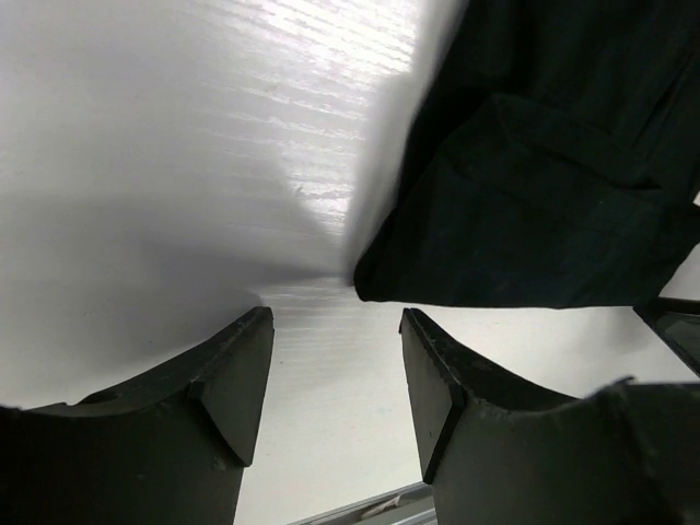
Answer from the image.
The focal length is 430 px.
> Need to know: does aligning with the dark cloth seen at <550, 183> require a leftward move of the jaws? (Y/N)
N
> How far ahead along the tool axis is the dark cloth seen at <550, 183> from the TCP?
56 millimetres.
